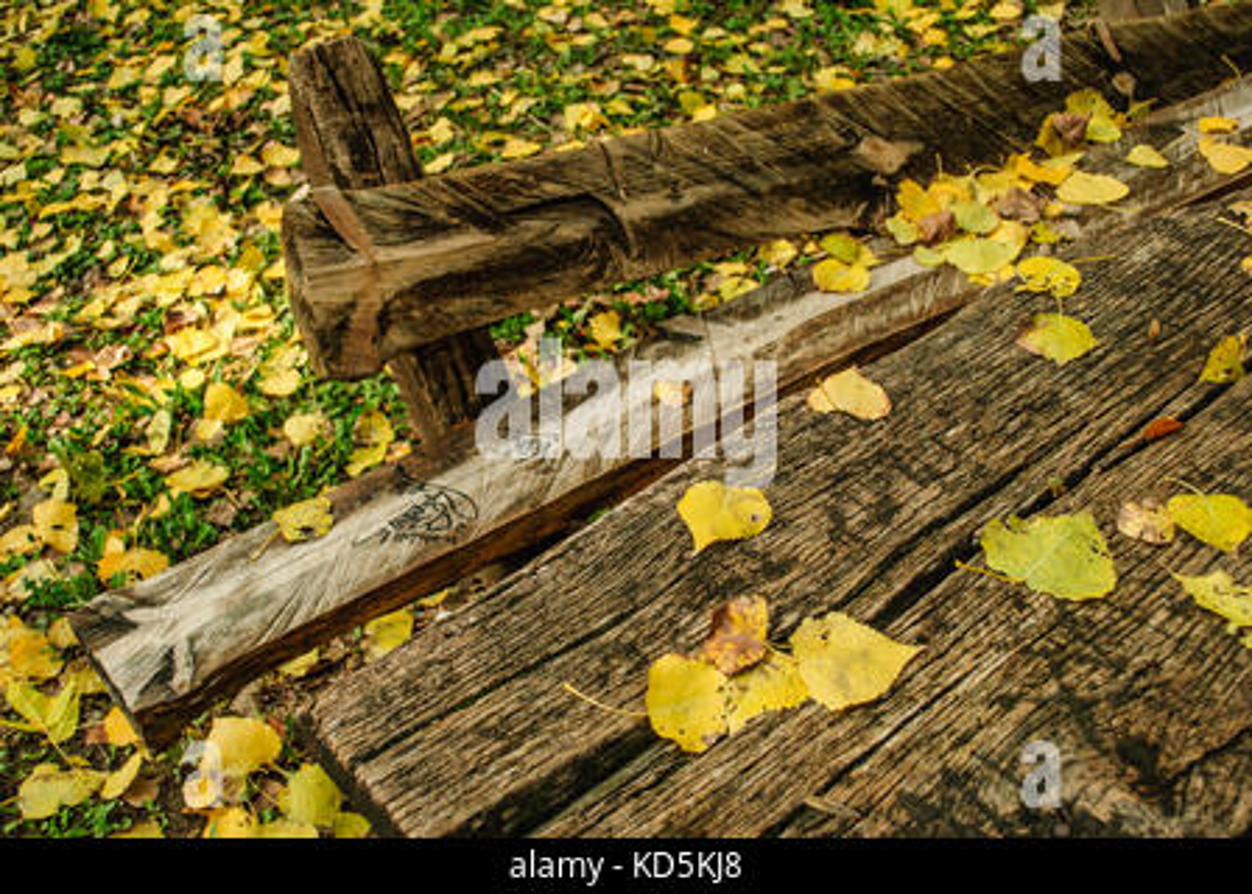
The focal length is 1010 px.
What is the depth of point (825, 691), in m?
0.542
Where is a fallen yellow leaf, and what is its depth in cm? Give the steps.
Pixel: (848, 660)
Edges: (792, 649), (901, 669)
Size in pixels = √((901 - 792)² + (669 - 649)²) = 111 px
Actual size ≈ 6.1 cm
Distance from the camera = focal length × actual size / size in pixels = 1010 × 6.1 / 111 = 55.5 cm
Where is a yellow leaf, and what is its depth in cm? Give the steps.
Pixel: (1052, 554)
Edges: (982, 537), (1116, 571)
Size in pixels = √((1116 - 982)² + (571 - 537)²) = 138 px
Actual size ≈ 8.1 cm
Distance from the camera = focal length × actual size / size in pixels = 1010 × 8.1 / 138 = 59.3 cm
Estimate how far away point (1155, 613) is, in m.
0.558
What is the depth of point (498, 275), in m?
0.760
